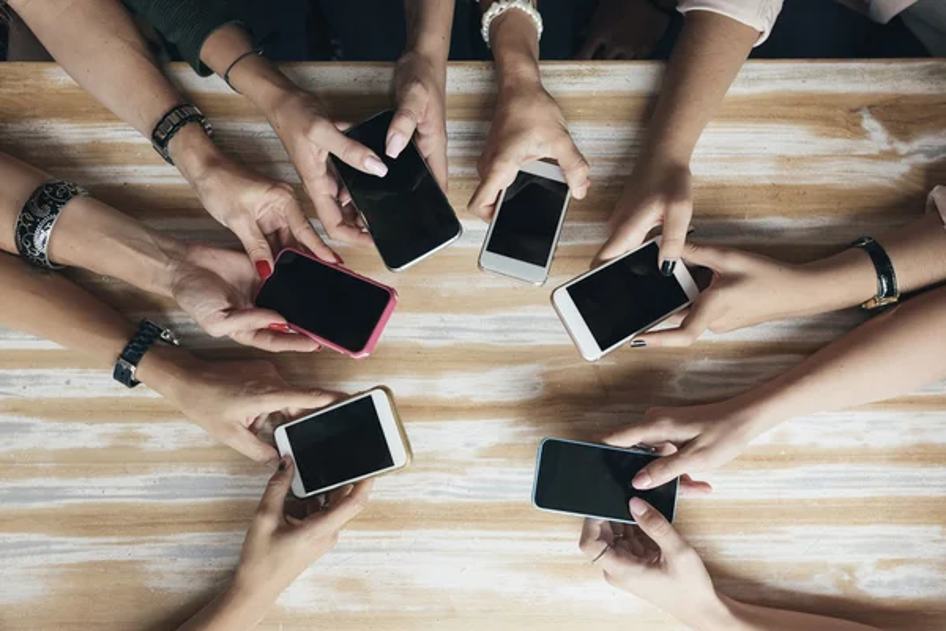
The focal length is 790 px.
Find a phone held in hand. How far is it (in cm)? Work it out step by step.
Pixel: (399, 199)
Endpoints: (361, 123), (428, 256)
Span in the image = √((428 - 361)² + (256 - 123)²) = 149 px
True span ≈ 13.8 cm
Depth = focal length · true span / span in the image = 790 · 13.8 / 149 = 73.2 cm
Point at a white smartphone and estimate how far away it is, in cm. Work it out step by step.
Pixel: (621, 300)
Endpoints: (565, 325), (688, 270)
Span in the image = √((688 - 565)² + (325 - 270)²) = 135 px
True span ≈ 12.7 cm
Depth = focal length · true span / span in the image = 790 · 12.7 / 135 = 74.3 cm
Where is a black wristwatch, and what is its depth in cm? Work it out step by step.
Pixel: (882, 275)
Endpoints: (871, 237), (886, 305)
Span in the image = √((886 - 871)² + (305 - 237)²) = 70 px
True span ≈ 6.5 cm
Depth = focal length · true span / span in the image = 790 · 6.5 / 70 = 73.4 cm
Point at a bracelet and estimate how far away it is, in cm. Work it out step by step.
Pixel: (43, 220)
Endpoints: (26, 259), (60, 180)
Span in the image = √((60 - 26)² + (259 - 180)²) = 86 px
True span ≈ 8.1 cm
Depth = focal length · true span / span in the image = 790 · 8.1 / 86 = 74.4 cm
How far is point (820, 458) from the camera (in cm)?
75.7
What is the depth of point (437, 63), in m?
0.75
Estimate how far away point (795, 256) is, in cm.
76.9
